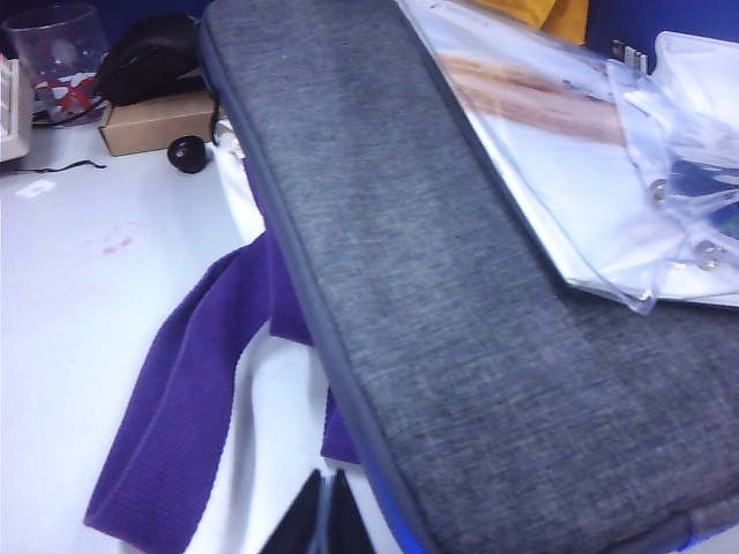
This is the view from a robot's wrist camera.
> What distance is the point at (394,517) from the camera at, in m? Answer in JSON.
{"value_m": 0.134}
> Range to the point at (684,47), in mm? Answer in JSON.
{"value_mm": 359}
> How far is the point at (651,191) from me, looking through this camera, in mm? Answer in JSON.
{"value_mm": 208}
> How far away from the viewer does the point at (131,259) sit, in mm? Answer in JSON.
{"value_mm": 343}
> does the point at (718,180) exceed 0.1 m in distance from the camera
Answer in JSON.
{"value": true}
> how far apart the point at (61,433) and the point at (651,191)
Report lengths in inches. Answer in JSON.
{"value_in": 11.0}
